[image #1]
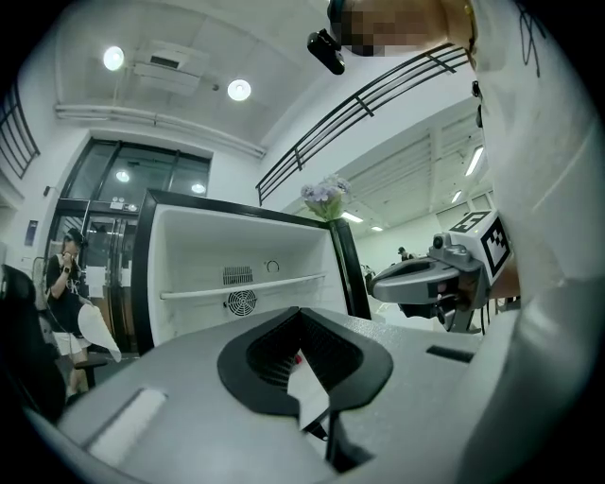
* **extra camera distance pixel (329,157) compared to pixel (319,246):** 5.5 feet.
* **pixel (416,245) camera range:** 15.6 feet.
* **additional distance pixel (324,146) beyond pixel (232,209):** 6.4 feet.
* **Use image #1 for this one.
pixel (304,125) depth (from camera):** 8.7 feet.
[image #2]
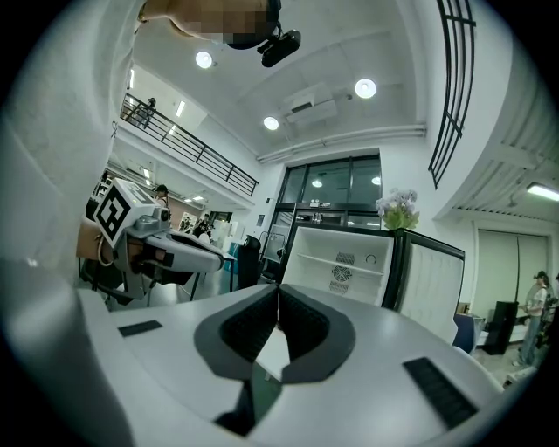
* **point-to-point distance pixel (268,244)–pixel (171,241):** 14.2 feet.
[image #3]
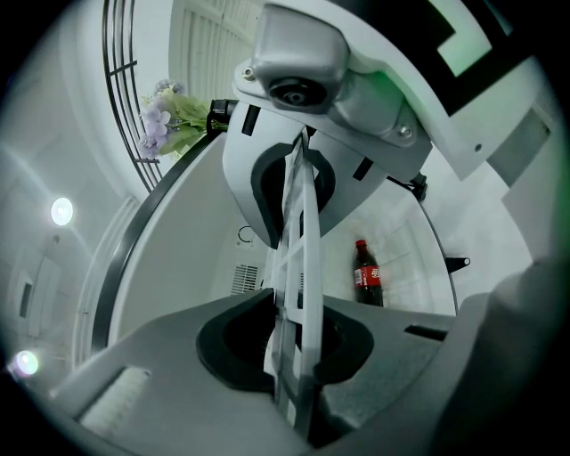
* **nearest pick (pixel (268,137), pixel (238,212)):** Pixel (268,137).
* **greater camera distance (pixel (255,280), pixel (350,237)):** Pixel (350,237).
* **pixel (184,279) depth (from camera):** 0.5 feet.
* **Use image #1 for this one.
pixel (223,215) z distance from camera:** 0.7 feet.
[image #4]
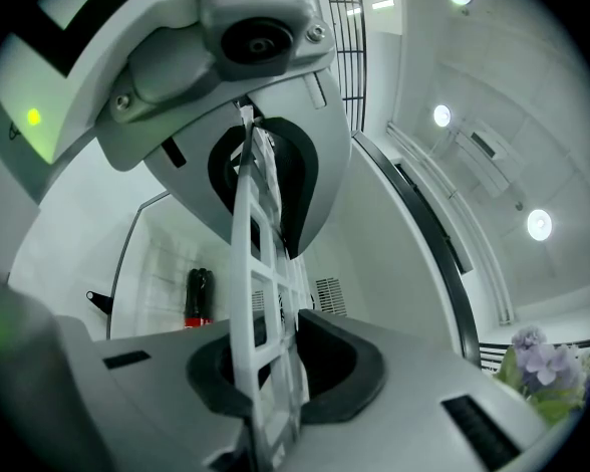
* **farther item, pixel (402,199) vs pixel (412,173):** Pixel (412,173).
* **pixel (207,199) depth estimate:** 0.2 feet.
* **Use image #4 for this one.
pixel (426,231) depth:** 0.4 feet.
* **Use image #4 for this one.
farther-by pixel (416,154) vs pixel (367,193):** 9.8 feet.
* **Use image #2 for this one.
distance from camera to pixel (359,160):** 11.7 feet.
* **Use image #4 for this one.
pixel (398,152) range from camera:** 11.9 feet.
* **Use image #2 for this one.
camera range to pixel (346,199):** 11.3 feet.
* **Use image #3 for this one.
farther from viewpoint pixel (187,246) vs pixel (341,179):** Pixel (187,246).
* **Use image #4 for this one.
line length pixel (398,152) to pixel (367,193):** 16.8 feet.
